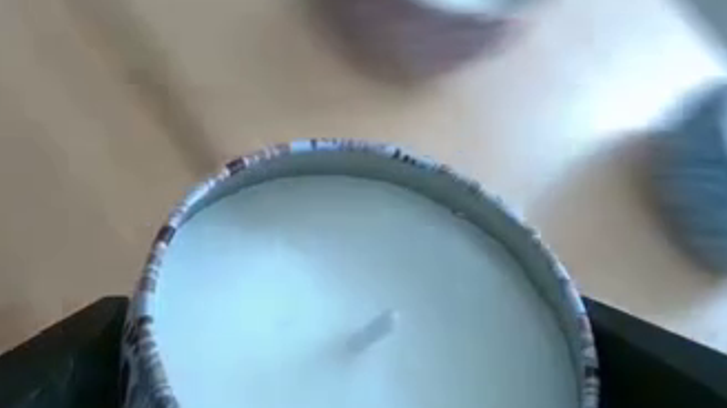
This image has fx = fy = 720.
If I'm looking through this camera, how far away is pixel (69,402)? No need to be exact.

78 millimetres

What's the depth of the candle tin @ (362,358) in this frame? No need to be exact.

92 millimetres

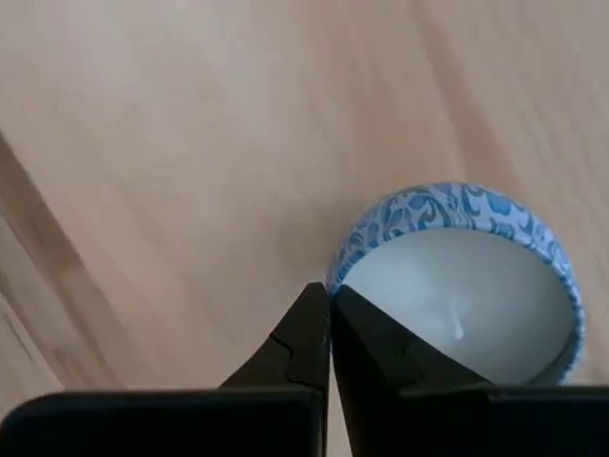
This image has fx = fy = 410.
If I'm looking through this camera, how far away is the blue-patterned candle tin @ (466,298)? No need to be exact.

104 millimetres

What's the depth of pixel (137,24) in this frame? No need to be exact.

135 millimetres

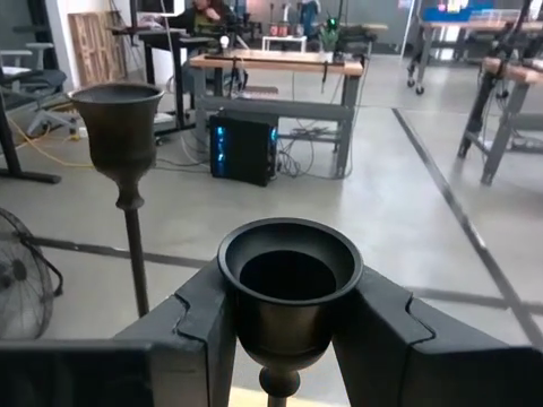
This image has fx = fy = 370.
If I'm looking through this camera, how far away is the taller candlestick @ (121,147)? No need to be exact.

124 millimetres

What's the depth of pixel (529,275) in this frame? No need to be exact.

2010 millimetres

